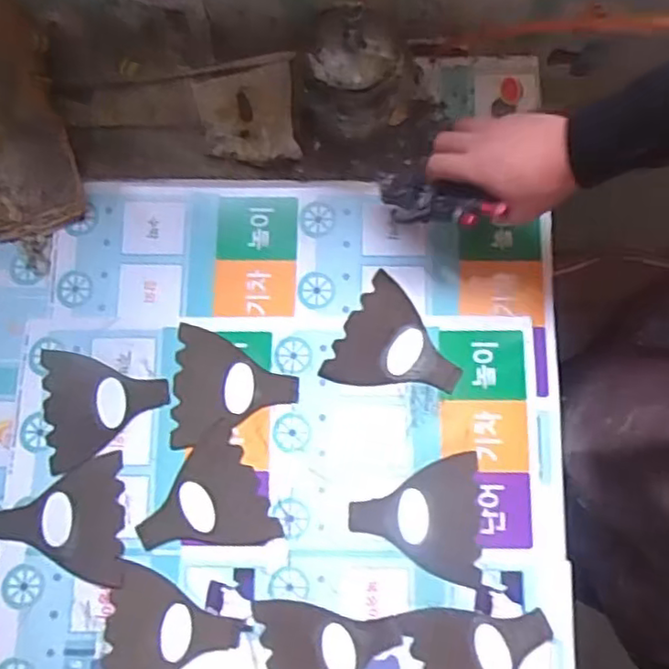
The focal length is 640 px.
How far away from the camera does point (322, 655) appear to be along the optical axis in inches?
23.45

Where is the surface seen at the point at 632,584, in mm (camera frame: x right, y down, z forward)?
(274, 229, 591)

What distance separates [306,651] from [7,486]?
32.8 centimetres

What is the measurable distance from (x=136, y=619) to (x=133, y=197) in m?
0.41

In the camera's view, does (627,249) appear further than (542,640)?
Yes

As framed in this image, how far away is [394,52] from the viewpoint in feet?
1.86

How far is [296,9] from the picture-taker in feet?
2.05

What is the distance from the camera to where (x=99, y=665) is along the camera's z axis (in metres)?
0.59

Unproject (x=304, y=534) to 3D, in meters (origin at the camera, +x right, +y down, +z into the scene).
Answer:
(-0.028, 0.190, 0.614)

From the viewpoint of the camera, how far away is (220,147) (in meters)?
0.67

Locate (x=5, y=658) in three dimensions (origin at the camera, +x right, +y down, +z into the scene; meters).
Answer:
(-0.303, 0.298, 0.592)

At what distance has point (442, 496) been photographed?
24.19 inches

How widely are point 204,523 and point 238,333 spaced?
18.7cm

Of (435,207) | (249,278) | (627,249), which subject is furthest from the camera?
(627,249)

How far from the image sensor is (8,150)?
65.0 centimetres

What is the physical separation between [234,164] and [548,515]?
46.8 centimetres

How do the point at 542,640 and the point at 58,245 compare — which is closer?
the point at 542,640

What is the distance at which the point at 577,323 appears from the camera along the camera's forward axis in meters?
1.02

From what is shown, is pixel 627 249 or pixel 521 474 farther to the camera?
pixel 627 249

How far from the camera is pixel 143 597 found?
0.61 metres

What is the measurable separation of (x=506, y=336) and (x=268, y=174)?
0.968 feet

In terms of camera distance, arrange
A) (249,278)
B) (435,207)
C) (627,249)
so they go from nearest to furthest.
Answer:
1. (435,207)
2. (249,278)
3. (627,249)

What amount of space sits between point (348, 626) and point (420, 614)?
6.8 cm
